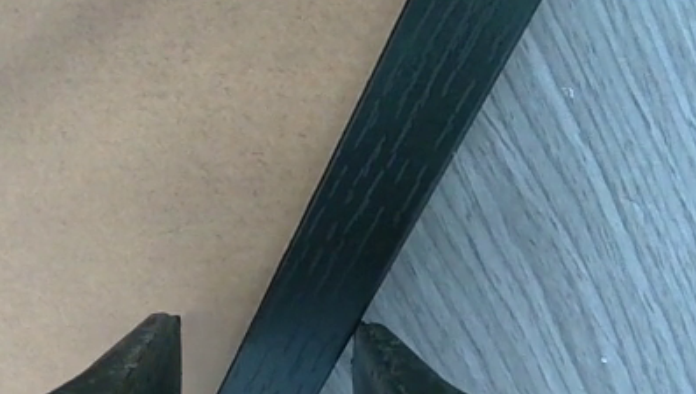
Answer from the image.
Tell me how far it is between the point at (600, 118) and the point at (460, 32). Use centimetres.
That's roughly 3.9 cm.
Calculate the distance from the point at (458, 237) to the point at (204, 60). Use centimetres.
6.4 cm or so.
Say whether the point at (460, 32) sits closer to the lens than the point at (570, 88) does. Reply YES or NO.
YES
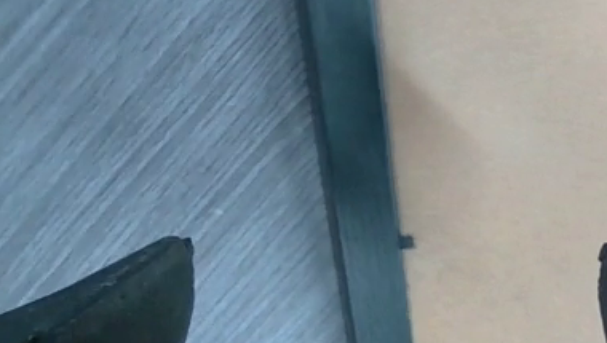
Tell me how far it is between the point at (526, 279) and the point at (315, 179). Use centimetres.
That's roughly 7.7 cm.
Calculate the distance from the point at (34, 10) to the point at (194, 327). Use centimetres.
10.7 cm or so.
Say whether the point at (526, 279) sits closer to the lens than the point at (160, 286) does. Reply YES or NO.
NO
